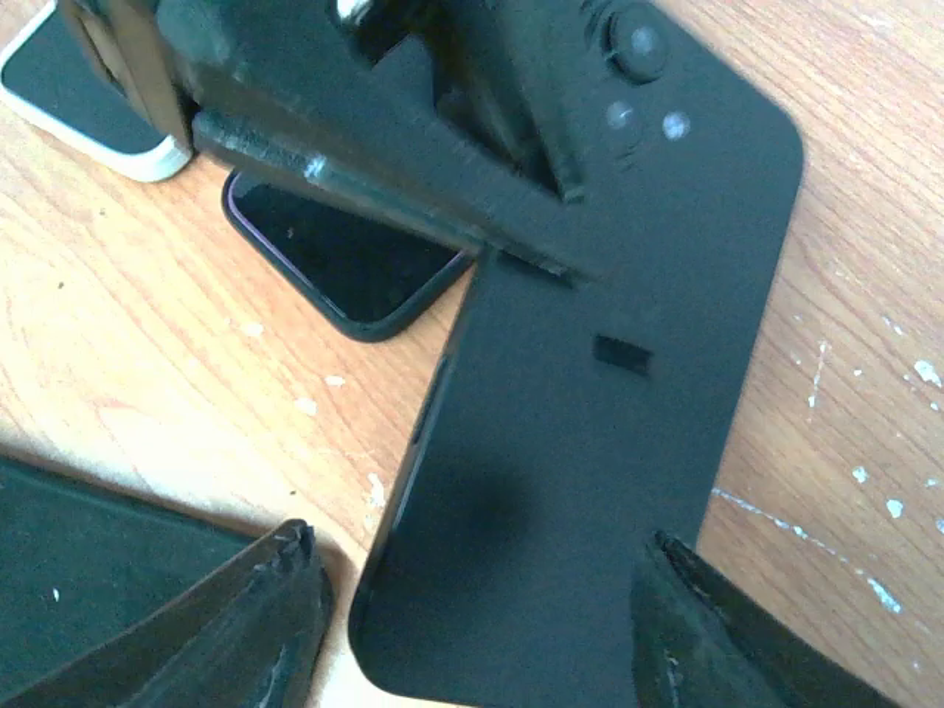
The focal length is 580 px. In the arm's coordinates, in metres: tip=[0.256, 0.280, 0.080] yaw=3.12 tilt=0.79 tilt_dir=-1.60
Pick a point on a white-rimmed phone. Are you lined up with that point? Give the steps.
White-rimmed phone: pixel (74, 89)
Where the gripper would land if it went straight down: (480, 545)
Error right in the picture ≈ -0.136 m
Error up in the picture ≈ 0.144 m
Picture right, in the arm's axes = (cos(yaw), sin(yaw)) = (cos(3.12), sin(3.12)) = (-1.000, 0.022)
Picture up, in the arm's axes = (-sin(yaw), cos(yaw)) = (-0.022, -1.000)
Move = error right * picture right + error up * picture up = -0.136 * (-1.000, 0.022) + 0.144 * (-0.022, -1.000) = (0.133, -0.147) m
Goal = tip + move = (0.256, 0.280) + (0.133, -0.147) = (0.389, 0.133) m
Length of the move = sqrt(0.133^2 + (-0.147)^2) = 0.198 m
Lined up (within 0.02 m)? 0.198 >= 0.02, so no
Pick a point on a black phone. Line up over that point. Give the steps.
Black phone: pixel (332, 266)
Where the gripper would land if it went straight down: (480, 545)
Error right in the picture ≈ -0.044 m
Error up in the picture ≈ 0.079 m
Picture right, in the arm's axes = (cos(yaw), sin(yaw)) = (cos(3.12), sin(3.12)) = (-1.000, 0.022)
Picture up, in the arm's axes = (-sin(yaw), cos(yaw)) = (-0.022, -1.000)
Move = error right * picture right + error up * picture up = -0.044 * (-1.000, 0.022) + 0.079 * (-0.022, -1.000) = (0.042, -0.080) m
Goal = tip + move = (0.256, 0.280) + (0.042, -0.080) = (0.298, 0.200) m
Length of the move = sqrt(0.042^2 + (-0.080)^2) = 0.090 m
Already lined up (within 0.02 m)? 0.090 >= 0.02, so no
